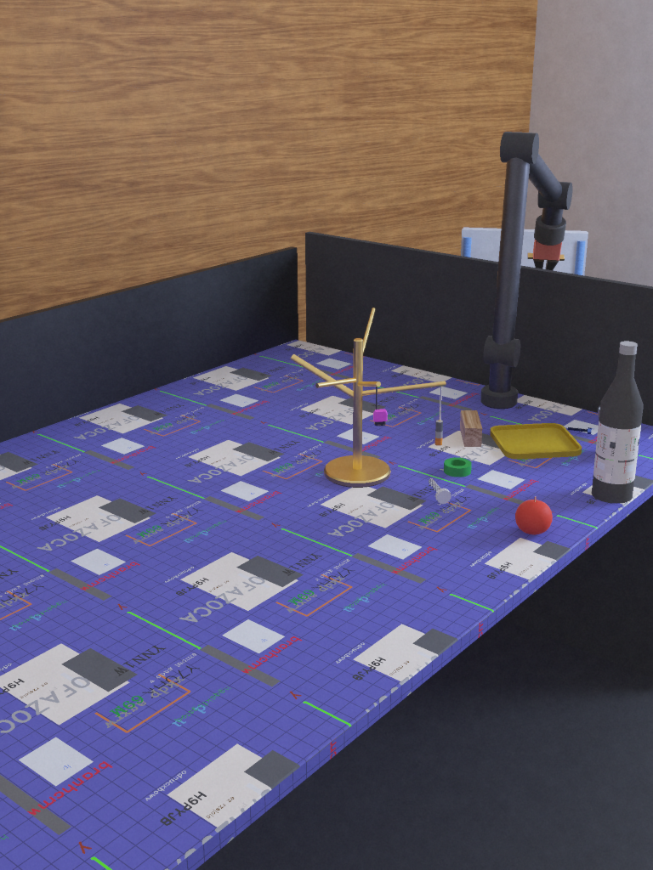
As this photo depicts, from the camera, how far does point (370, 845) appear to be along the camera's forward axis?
2.07 meters

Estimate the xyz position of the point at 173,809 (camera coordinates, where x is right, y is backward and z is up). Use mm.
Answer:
(-178, -1208, -435)

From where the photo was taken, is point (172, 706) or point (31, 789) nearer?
point (31, 789)

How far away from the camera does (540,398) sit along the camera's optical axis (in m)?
2.55

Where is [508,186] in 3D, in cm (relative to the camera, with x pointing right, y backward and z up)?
(39.8, -227.3, 54.3)

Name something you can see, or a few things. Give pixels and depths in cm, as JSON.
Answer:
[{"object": "tray", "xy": [535, 441], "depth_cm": 222.3}, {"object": "block", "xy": [470, 428], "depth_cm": 218.9}]

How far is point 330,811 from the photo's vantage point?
7.084 ft

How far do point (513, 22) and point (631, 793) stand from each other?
149.72 inches

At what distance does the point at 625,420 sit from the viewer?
1886mm

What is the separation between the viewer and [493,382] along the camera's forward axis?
94.90 inches

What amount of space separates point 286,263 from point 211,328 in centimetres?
31.3

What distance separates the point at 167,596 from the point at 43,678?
0.26m

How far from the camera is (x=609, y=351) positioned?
2399 millimetres

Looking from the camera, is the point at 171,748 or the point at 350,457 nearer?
the point at 171,748

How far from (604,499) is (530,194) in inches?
140.73

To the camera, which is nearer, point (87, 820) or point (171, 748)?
point (87, 820)

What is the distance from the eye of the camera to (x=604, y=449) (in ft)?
6.31

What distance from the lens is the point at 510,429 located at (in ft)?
7.50
